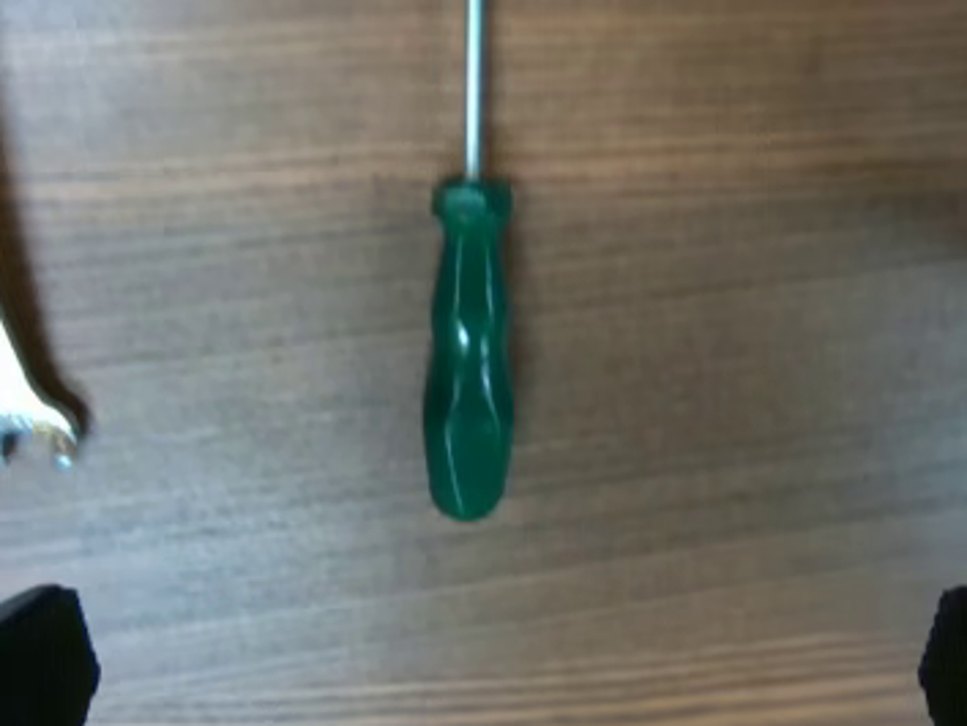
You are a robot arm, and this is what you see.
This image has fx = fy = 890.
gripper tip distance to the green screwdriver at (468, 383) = 83 millimeters.
